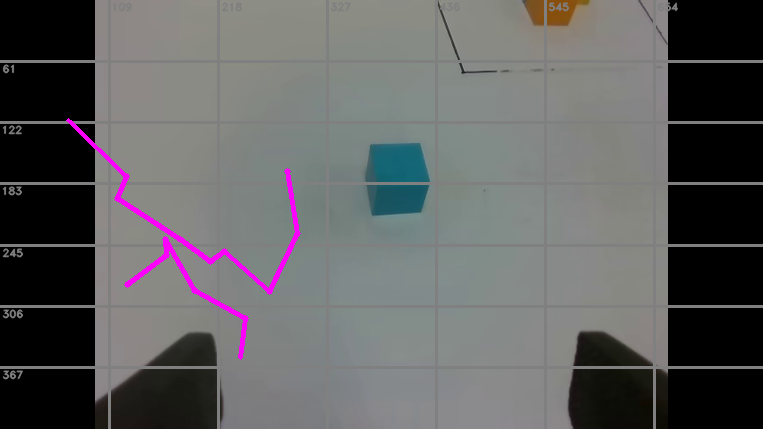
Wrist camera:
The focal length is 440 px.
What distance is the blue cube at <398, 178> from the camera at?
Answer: About 0.32 m.
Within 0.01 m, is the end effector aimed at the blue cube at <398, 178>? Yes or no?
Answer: No.
